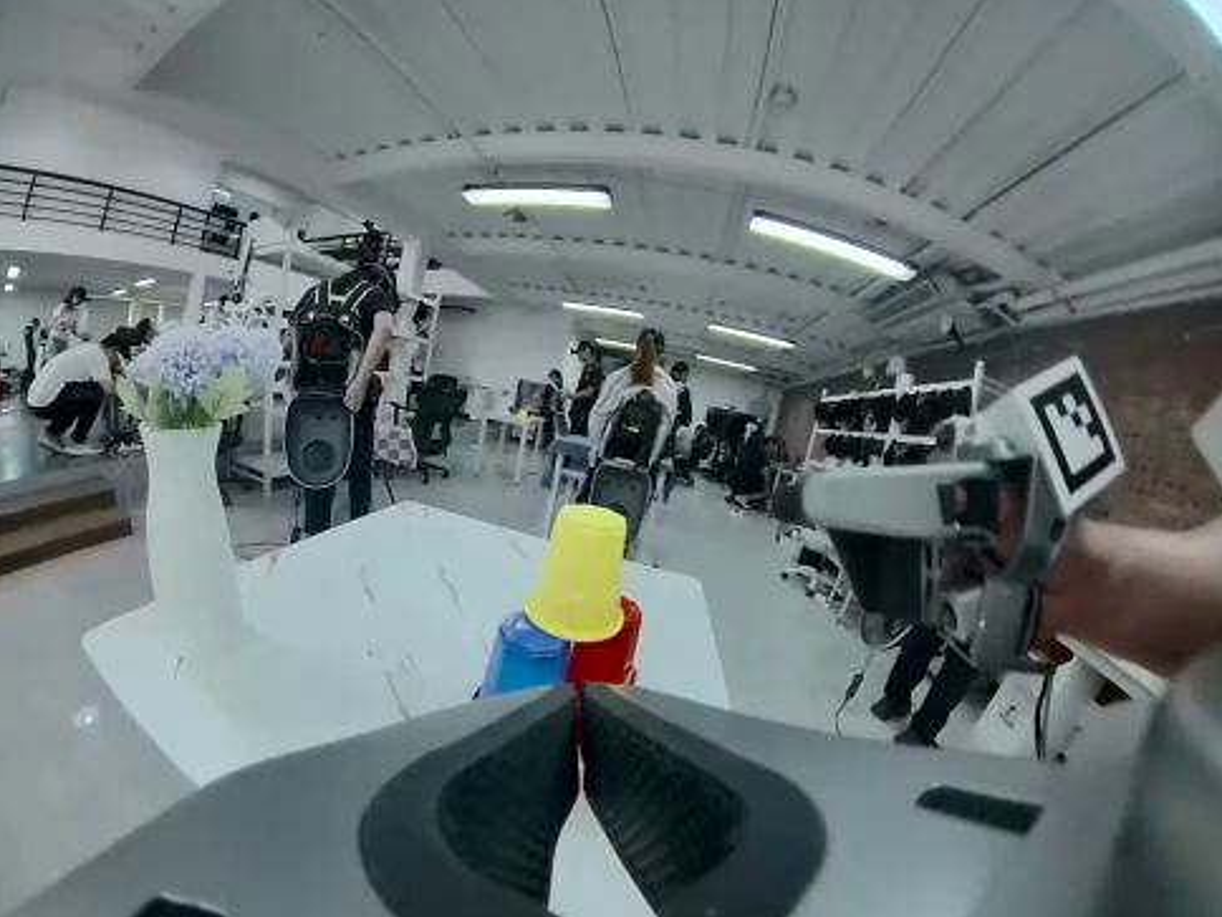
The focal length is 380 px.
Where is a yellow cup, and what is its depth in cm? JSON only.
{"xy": [574, 605], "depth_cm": 24.8}
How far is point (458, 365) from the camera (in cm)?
476.2
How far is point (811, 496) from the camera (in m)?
0.166
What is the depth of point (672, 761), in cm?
7.2
